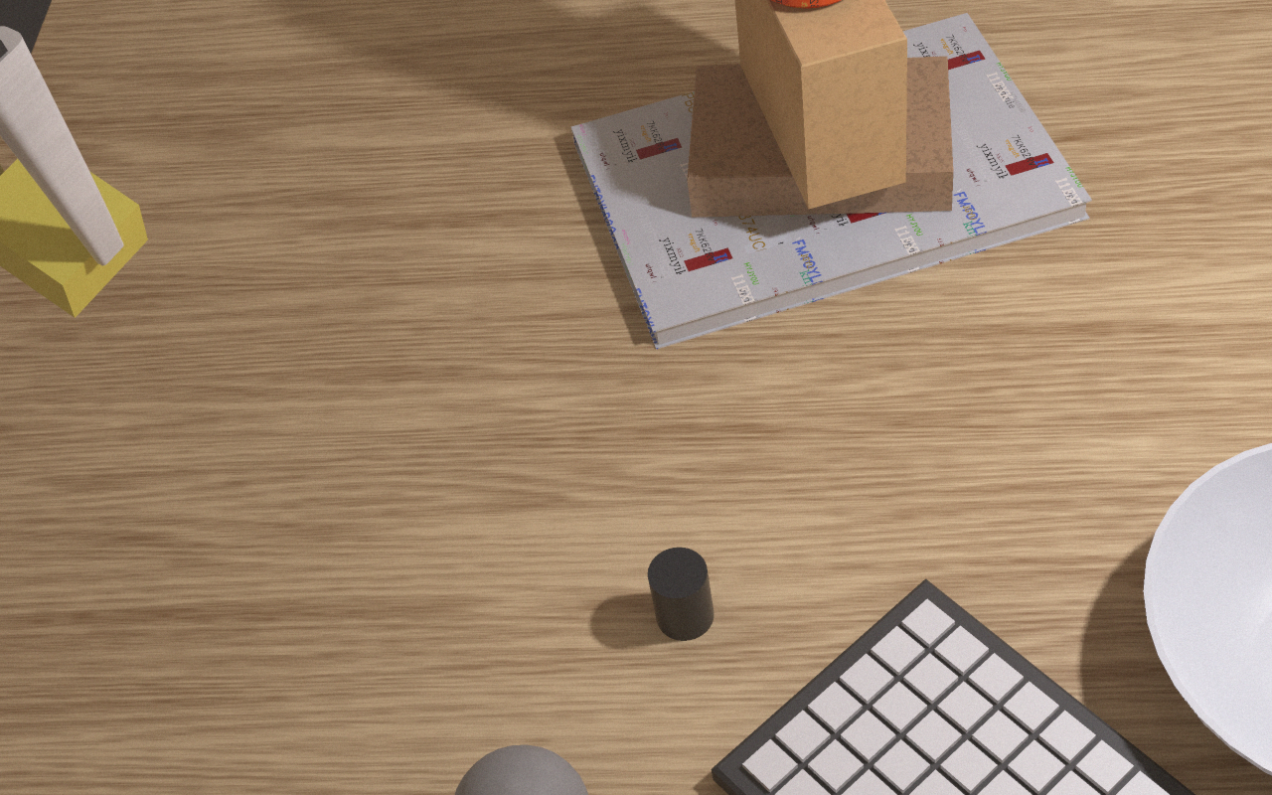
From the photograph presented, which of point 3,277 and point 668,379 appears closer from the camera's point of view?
point 668,379

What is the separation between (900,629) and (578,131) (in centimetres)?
36.2

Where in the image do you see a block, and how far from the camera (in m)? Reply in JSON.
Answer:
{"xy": [55, 244], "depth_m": 0.684}

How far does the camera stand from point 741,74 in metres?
0.93

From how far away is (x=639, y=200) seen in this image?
0.92 metres

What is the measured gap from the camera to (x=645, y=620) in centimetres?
77.9

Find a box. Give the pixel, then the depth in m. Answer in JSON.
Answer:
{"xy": [830, 91], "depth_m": 0.806}

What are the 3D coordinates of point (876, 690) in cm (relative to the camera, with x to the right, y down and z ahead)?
(10.1, 12.3, 72.5)

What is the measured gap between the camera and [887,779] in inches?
27.67

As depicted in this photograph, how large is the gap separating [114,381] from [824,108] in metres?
0.40

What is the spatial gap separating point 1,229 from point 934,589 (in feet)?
1.37

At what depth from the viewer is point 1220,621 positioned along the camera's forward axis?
2.414 ft

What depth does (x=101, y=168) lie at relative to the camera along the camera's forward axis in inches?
39.77

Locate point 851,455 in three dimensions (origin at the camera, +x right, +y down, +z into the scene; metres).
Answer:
(0.102, 0.028, 0.822)

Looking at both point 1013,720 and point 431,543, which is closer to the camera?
point 1013,720

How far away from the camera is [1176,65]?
37.79 inches

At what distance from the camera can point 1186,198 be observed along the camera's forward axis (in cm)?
89.8

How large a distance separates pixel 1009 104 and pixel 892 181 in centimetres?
11.5

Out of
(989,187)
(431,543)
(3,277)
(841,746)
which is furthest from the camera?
(3,277)
